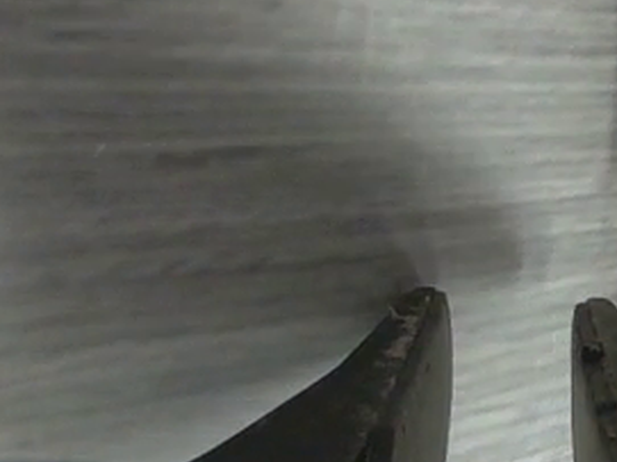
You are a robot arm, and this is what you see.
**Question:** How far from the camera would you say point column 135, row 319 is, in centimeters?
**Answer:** Looks like 13.2 centimeters.

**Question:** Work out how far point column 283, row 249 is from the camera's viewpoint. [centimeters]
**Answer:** Close to 13.5 centimeters.

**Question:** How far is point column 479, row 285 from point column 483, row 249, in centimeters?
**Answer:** ~0.6 centimeters

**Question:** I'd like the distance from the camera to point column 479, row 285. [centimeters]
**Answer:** 15.2 centimeters.

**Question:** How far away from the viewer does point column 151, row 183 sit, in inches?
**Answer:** Close to 4.9 inches.

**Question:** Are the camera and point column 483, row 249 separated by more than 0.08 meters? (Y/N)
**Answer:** Y

